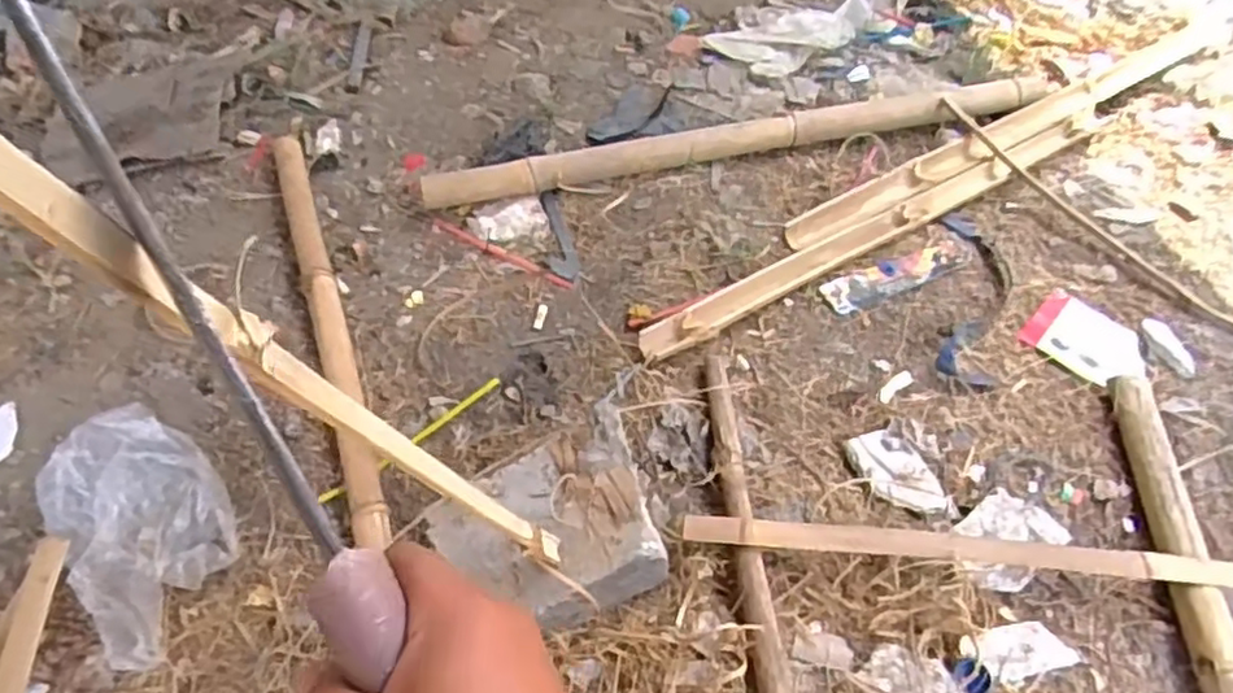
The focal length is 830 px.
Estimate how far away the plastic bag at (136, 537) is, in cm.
82.2
